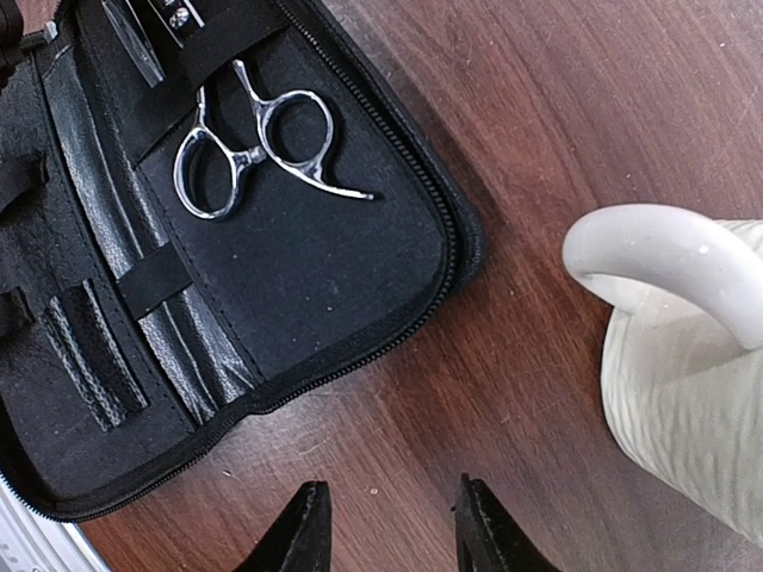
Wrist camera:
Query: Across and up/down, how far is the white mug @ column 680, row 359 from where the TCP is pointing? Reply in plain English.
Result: 0.075 m to the right and 0.035 m up, then it's aligned.
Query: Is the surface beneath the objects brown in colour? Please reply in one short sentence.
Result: Yes, the surface is brown.
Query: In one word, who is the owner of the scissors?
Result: Unknown
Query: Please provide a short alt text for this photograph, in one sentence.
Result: An open black zippered case holding scissors lies on a wooden surface beside a white object with a handle.
